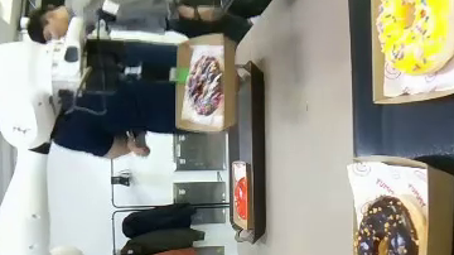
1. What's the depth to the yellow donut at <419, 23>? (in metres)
approximately 0.314 metres
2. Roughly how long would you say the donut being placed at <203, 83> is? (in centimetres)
approximately 9.5 centimetres
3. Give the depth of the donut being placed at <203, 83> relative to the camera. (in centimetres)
approximately 71.2 centimetres
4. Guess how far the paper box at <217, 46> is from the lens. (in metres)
approximately 0.688 metres
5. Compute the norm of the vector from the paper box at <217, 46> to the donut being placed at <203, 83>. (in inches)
approximately 2.5 inches
